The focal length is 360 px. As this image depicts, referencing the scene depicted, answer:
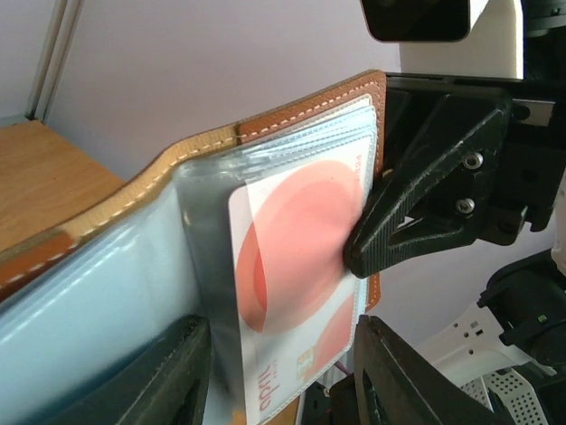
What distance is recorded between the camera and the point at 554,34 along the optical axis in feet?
0.59

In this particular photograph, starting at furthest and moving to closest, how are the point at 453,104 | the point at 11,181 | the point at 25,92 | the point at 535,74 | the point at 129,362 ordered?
the point at 25,92, the point at 11,181, the point at 535,74, the point at 453,104, the point at 129,362

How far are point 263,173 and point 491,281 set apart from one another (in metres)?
0.41

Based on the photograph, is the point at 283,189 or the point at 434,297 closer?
the point at 283,189

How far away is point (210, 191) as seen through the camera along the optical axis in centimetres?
7.3

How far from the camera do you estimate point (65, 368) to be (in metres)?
0.06

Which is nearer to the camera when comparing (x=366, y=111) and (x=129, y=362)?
(x=129, y=362)

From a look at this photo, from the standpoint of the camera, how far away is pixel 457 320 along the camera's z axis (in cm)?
40.5

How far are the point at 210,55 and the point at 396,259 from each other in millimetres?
592

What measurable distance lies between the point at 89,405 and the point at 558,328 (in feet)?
1.33

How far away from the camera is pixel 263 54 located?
0.60m

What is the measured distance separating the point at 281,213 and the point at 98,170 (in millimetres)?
717

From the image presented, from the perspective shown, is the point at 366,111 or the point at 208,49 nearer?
the point at 366,111

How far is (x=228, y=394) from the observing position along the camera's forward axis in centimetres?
10.9

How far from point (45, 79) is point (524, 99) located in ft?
2.65

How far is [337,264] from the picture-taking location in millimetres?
115

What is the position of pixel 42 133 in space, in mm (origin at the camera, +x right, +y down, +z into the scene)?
(-472, -155, 682)

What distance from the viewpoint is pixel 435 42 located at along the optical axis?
137mm

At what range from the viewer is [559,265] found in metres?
0.35

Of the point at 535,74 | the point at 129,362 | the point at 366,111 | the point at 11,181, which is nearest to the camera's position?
the point at 129,362

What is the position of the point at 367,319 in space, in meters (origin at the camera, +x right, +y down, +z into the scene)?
(0.021, 0.027, 0.090)

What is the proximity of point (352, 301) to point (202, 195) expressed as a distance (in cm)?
8.1

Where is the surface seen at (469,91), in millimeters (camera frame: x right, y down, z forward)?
(73, -47, 138)
